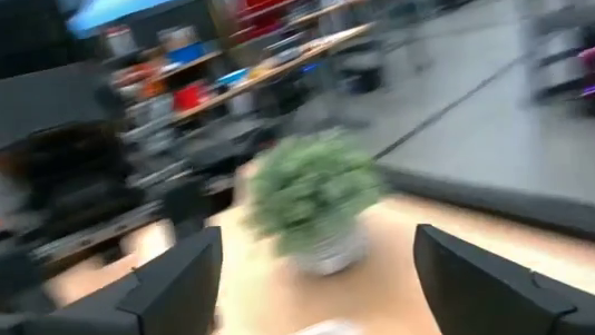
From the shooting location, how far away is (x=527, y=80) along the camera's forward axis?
281.2 centimetres

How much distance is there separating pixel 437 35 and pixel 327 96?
2.48 meters

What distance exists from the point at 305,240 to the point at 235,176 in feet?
0.40

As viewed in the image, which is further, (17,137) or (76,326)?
(17,137)

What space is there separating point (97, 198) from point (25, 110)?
0.181ft

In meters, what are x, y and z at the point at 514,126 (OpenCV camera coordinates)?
(1.336, -0.253, 2.282)

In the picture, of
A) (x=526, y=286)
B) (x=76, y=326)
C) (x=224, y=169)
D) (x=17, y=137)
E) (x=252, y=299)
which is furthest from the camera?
(x=252, y=299)

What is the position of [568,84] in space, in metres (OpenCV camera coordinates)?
(1.740, -0.535, 2.393)

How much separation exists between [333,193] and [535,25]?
2.49 metres

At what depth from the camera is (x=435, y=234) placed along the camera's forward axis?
0.10 metres

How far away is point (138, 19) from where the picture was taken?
4.33 meters

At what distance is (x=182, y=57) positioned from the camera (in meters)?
4.29

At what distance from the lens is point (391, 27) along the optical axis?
4.42 meters

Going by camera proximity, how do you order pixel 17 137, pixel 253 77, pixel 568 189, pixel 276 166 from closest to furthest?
pixel 17 137, pixel 276 166, pixel 568 189, pixel 253 77

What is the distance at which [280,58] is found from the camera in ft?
9.02

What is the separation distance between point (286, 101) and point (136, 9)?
8.506 feet

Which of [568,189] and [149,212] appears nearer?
[149,212]

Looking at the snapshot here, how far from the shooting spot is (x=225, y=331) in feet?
1.18

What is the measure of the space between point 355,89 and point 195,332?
431.2 centimetres

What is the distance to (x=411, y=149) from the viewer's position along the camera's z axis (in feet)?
8.16

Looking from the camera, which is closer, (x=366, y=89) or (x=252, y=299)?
(x=252, y=299)

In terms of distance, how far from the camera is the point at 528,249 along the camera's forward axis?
0.33m

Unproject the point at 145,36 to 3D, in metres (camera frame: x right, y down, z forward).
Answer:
(-1.865, -1.609, 4.371)
